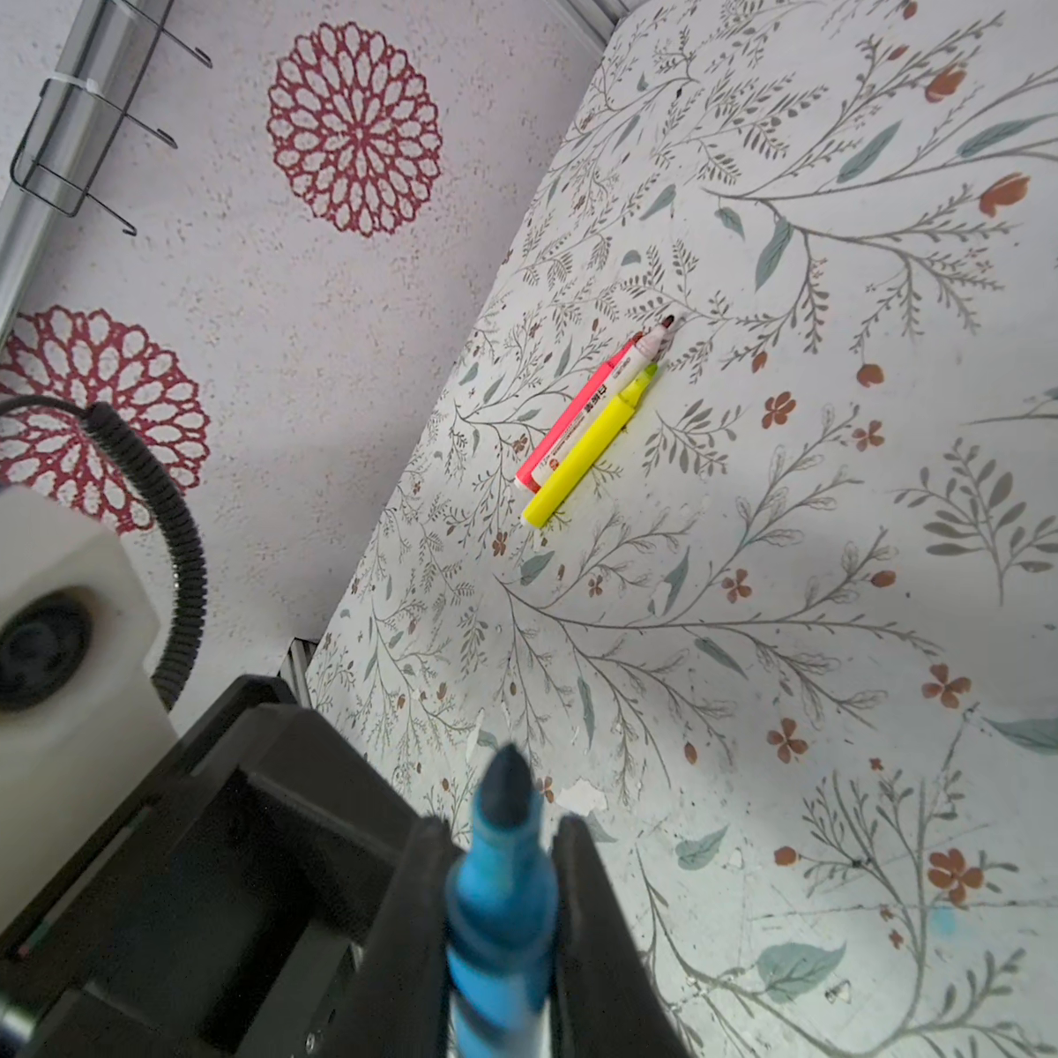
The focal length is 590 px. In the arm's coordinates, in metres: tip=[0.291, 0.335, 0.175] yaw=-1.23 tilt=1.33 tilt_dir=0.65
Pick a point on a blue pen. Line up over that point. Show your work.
Blue pen: pixel (500, 890)
Going straight down, the gripper lands at: (496, 851)
Offset right in the picture ≈ 0.022 m
Offset up in the picture ≈ -0.010 m
Picture right, in the arm's axes = (cos(yaw), sin(yaw)) = (cos(-1.23), sin(-1.23)) = (0.334, -0.942)
Picture up, in the arm's axes = (-sin(yaw), cos(yaw)) = (0.942, 0.334)
Move = offset right · picture right + offset up · picture up = 0.022 · (0.334, -0.942) + (-0.010) · (0.942, 0.334) = (-0.002, -0.024) m
Goal = tip + move = (0.291, 0.335) + (-0.002, -0.024) = (0.289, 0.311) m
Length of the move = √((-0.002)² + (-0.024)²) = 0.024 m
Lined up already (within 0.02 m)? 0.024 ≥ 0.02, so no
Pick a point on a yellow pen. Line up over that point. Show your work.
Yellow pen: pixel (623, 406)
Going straight down, the gripper lands at: (496, 851)
Offset right in the picture ≈ -0.046 m (measured in the arm's xy plane; from this camera angle, the point appears right of the landing spot)
Offset up in the picture ≈ 0.247 m
Picture right, in the arm's axes = (cos(yaw), sin(yaw)) = (cos(-1.23), sin(-1.23)) = (0.334, -0.942)
Picture up, in the arm's axes = (-sin(yaw), cos(yaw)) = (0.942, 0.334)
Move = offset right · picture right + offset up · picture up = -0.046 · (0.334, -0.942) + 0.247 · (0.942, 0.334) = (0.217, 0.126) m
Goal = tip + move = (0.291, 0.335) + (0.217, 0.126) = (0.508, 0.461) m
Length of the move = √(0.217² + 0.126²) = 0.251 m
Lined up already (within 0.02 m)? 0.251 ≥ 0.02, so no
